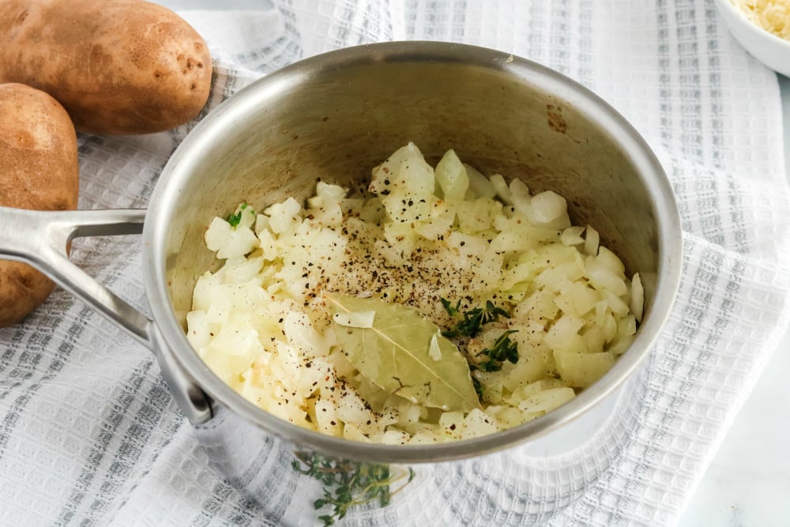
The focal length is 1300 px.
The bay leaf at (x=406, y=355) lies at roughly 47 cm from the camera.
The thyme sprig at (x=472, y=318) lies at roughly 48 cm from the camera.
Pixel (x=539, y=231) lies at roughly 51 cm from the camera.
